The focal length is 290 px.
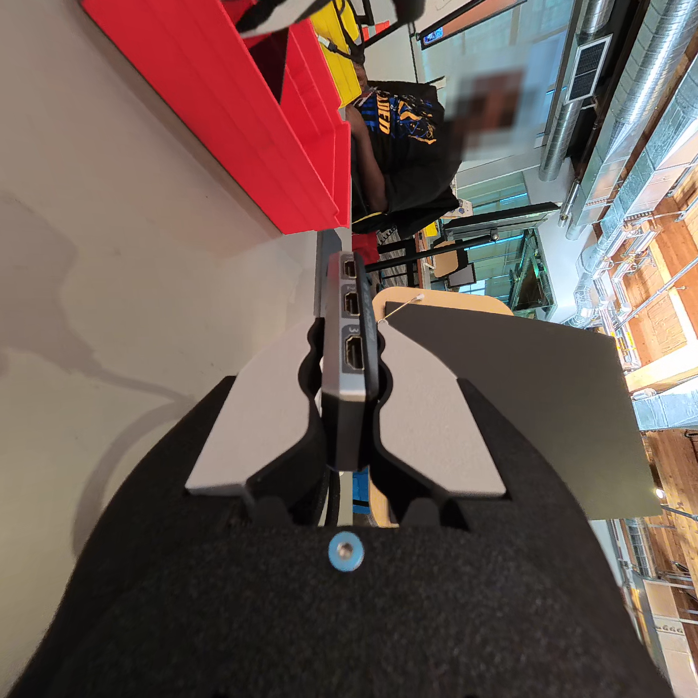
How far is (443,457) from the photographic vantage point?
6.9cm

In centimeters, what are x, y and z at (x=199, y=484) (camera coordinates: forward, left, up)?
(6.3, 3.2, -2.9)

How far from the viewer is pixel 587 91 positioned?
12.653ft

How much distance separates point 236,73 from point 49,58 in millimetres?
122

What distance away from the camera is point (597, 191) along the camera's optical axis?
3.937m

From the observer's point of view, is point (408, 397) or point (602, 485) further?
point (602, 485)

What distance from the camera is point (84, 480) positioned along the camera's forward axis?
0.186m

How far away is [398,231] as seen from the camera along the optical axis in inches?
57.73

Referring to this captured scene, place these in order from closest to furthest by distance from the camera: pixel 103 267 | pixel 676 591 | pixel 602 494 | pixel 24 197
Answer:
pixel 24 197 < pixel 103 267 < pixel 602 494 < pixel 676 591

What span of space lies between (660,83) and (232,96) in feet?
14.450

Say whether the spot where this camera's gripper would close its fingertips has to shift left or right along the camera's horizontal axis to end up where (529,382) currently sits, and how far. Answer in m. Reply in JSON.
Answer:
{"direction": "right", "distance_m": 0.269}

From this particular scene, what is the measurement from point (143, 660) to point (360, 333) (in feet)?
0.274

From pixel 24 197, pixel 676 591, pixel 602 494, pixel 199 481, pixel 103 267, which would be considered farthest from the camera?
pixel 676 591

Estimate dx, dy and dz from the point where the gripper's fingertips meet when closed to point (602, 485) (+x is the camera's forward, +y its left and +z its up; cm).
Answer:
(26.9, -35.7, -20.3)

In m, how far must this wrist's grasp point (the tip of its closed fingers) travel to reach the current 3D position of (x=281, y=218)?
0.329

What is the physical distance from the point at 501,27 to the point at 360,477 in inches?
225.63

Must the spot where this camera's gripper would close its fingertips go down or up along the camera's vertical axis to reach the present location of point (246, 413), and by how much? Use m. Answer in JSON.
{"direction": "down", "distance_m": 0.028}

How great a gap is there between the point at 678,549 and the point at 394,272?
5516mm

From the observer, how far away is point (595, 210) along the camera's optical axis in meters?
4.243

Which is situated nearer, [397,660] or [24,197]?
[397,660]

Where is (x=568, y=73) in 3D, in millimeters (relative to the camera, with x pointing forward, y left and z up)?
(3778, -2835, 3553)

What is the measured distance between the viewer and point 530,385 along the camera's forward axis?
1.421 feet

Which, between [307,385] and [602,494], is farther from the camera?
[602,494]

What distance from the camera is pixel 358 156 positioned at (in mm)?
1137

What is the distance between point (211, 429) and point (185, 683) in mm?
46

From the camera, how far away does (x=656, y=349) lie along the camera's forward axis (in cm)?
405.8

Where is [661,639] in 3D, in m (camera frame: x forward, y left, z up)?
(3.440, -3.674, -3.414)
